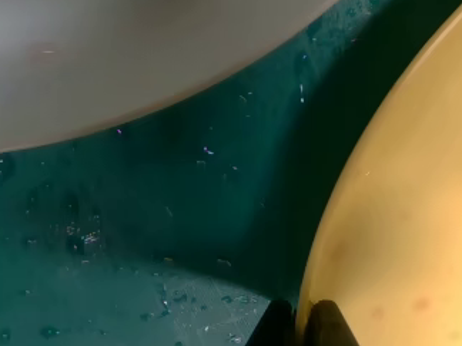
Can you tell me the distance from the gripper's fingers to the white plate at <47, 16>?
Something like 7.4 centimetres.
